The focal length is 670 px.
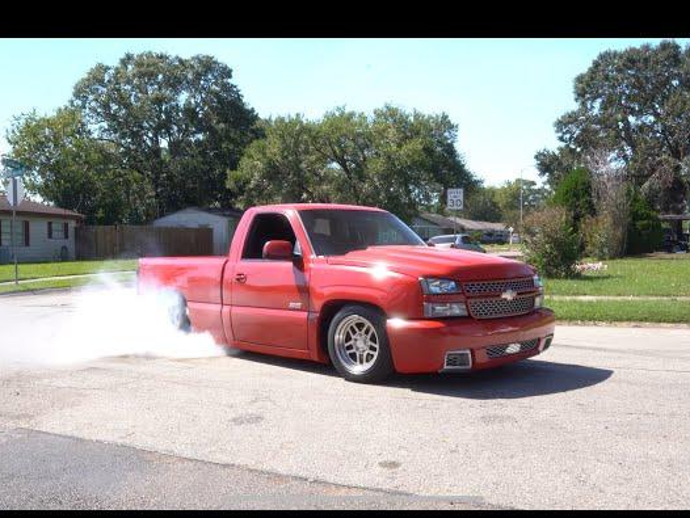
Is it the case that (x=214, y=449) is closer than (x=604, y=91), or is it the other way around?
(x=214, y=449)

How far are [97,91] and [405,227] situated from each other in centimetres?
5408

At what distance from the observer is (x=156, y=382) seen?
6724 millimetres

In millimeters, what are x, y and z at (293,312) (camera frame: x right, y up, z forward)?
(-538, -559, 6977)

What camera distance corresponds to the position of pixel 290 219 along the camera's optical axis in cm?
746

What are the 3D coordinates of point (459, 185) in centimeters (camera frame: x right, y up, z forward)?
(1072, 685, 6301)

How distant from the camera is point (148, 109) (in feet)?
181

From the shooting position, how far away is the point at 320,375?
6982 mm

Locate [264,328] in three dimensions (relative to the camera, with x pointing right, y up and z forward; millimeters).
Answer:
(-873, -753, 7270)

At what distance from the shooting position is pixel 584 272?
21230mm

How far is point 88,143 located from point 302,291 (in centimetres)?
4851

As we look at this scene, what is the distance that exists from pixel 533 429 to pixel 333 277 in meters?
2.50

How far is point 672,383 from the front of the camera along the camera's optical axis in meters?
6.48

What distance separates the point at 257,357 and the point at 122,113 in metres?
52.3

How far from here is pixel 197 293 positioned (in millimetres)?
8235

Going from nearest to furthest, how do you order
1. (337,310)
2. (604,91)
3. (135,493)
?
1. (135,493)
2. (337,310)
3. (604,91)

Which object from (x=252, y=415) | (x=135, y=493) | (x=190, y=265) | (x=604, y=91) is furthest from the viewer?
(x=604, y=91)

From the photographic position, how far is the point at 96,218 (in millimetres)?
49299

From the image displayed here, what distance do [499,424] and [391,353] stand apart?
138 cm

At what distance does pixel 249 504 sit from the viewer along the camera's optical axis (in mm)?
3621

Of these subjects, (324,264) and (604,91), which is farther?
(604,91)

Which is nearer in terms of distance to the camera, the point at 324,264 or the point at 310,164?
the point at 324,264

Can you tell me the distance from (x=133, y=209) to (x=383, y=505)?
186ft
